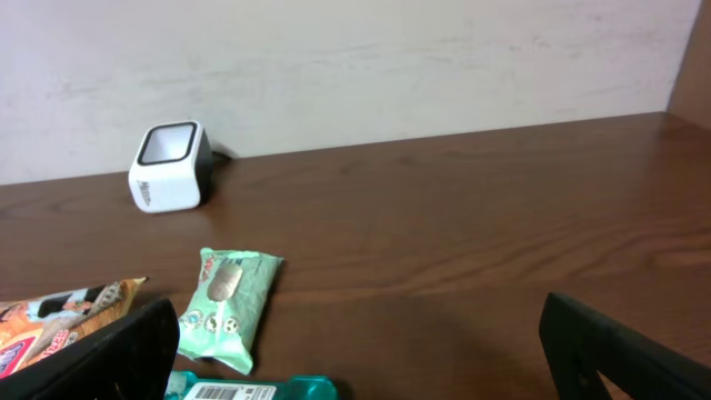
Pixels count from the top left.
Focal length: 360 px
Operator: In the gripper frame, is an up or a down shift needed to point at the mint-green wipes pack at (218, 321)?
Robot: Move the gripper down.
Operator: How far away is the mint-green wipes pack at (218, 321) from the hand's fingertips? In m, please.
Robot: 0.216 m, roughly.
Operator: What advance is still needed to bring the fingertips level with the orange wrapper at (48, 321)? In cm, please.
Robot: 12.4 cm ahead.
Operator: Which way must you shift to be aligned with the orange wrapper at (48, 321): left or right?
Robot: Easy: left.
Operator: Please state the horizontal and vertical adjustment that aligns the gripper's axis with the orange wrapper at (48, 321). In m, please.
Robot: It's 0.220 m to the left and 0.117 m down in the gripper's frame.
